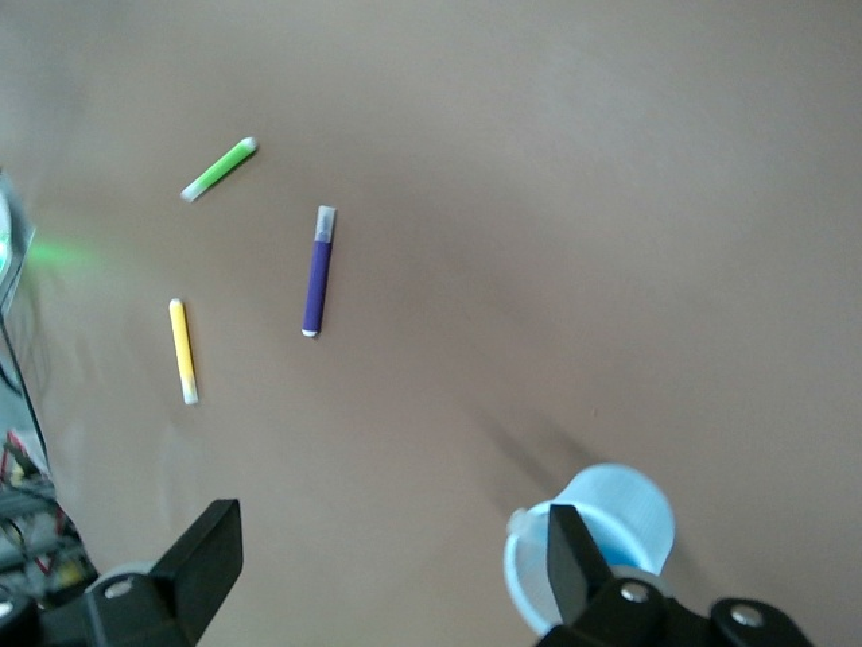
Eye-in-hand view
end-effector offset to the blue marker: left: 10 centimetres; up: 9 centimetres; forward: 37 centimetres
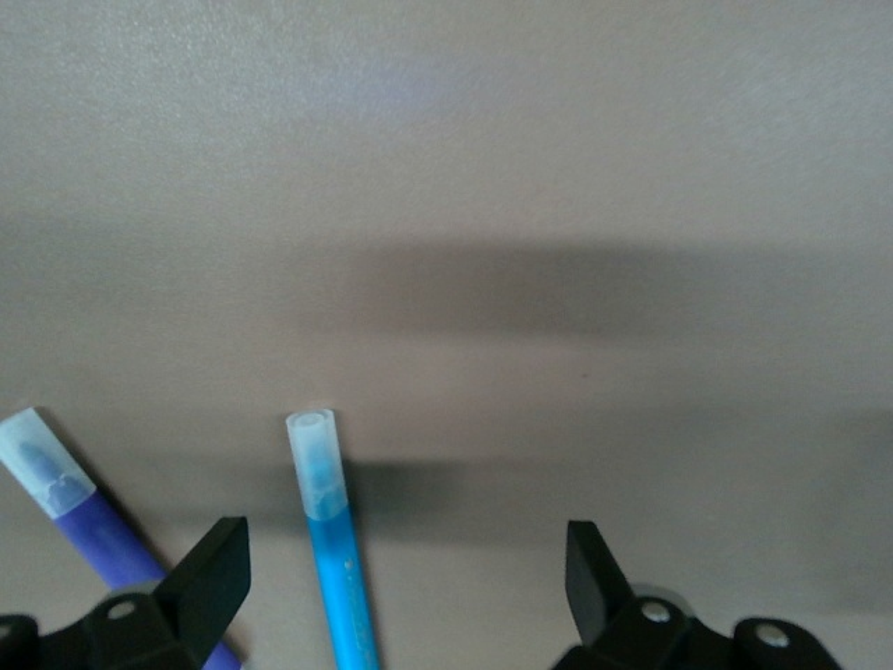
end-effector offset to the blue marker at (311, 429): left: 4 centimetres; up: 3 centimetres; forward: 2 centimetres
